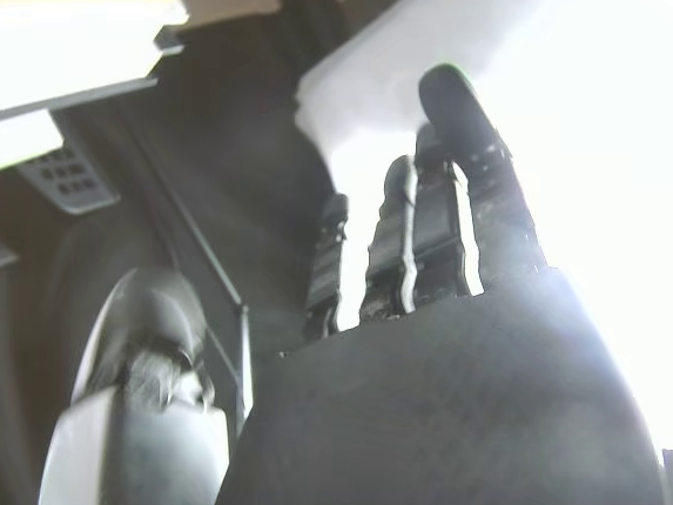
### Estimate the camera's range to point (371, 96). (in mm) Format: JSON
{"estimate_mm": 672}

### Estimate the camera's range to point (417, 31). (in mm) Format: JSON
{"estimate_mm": 575}

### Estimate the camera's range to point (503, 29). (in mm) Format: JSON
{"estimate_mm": 509}

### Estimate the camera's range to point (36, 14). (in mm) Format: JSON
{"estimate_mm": 146}

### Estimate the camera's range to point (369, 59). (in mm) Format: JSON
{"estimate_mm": 639}

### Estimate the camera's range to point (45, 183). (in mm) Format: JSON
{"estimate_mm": 392}

